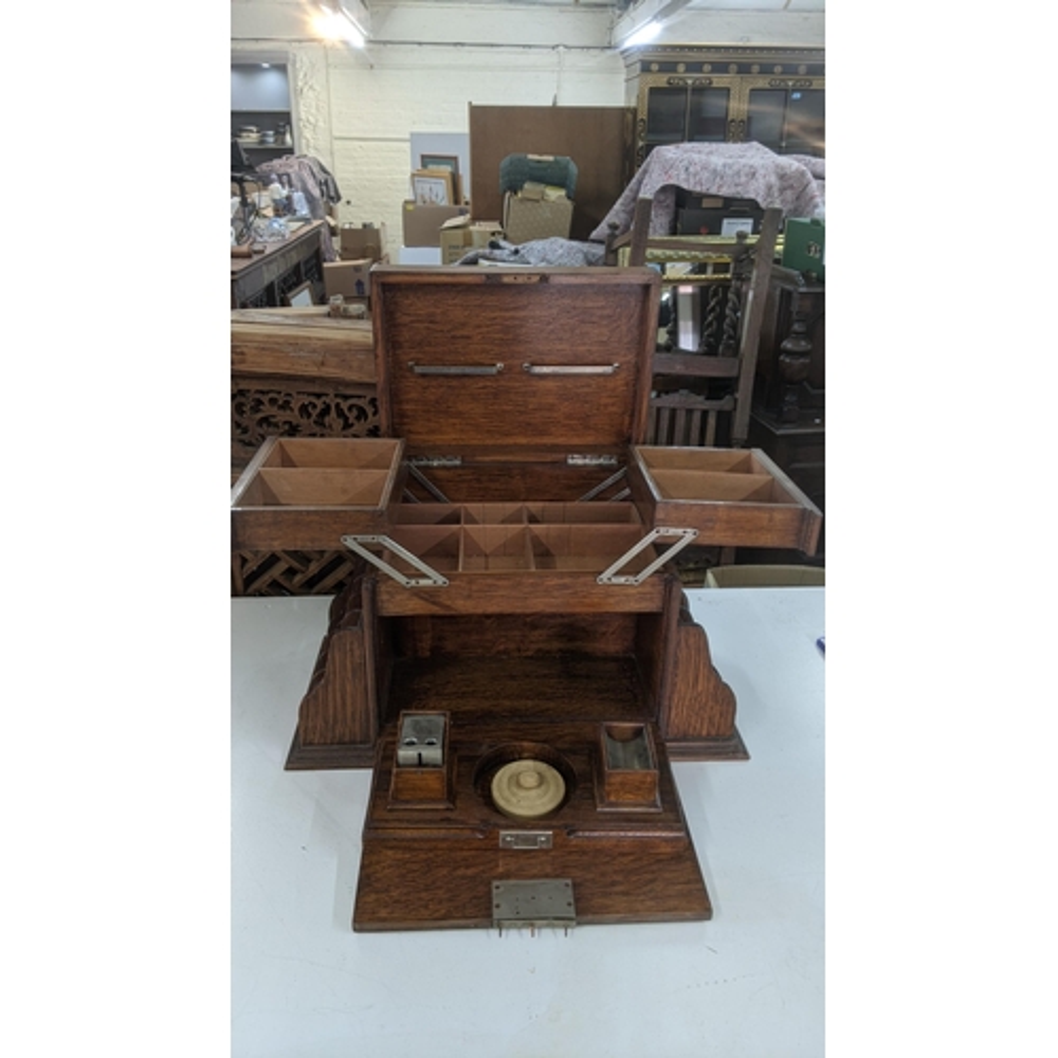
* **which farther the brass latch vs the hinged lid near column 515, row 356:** hinged lid
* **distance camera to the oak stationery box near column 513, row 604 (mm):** 974
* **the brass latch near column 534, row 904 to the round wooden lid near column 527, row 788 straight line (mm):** 108
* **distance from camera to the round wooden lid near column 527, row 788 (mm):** 955
